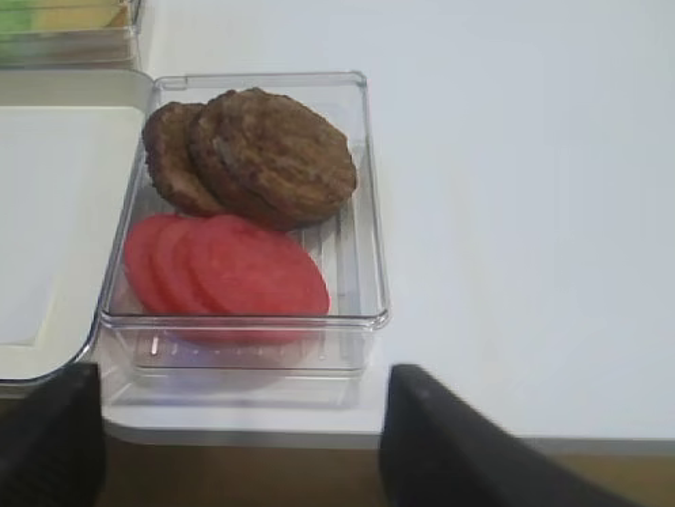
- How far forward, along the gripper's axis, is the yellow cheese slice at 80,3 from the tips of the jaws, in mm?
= 416
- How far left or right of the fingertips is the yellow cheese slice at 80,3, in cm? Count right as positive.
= -11.6
